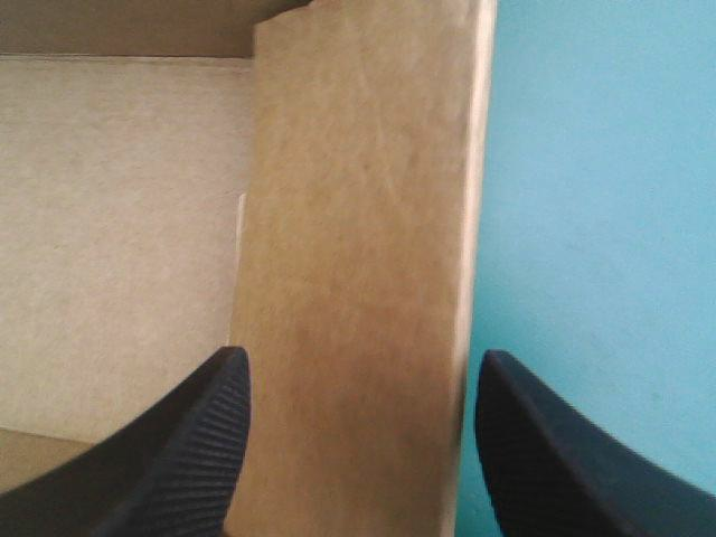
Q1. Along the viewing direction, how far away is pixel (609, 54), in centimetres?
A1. Depth: 22.2 cm.

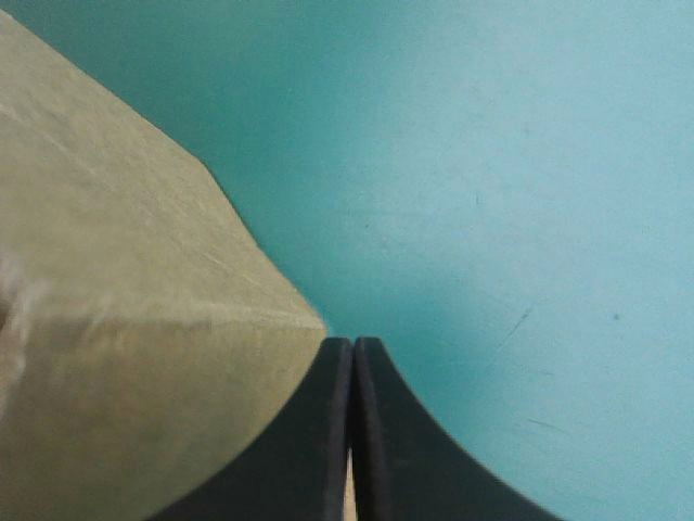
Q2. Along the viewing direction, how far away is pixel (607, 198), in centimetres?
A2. Depth: 23.5 cm.

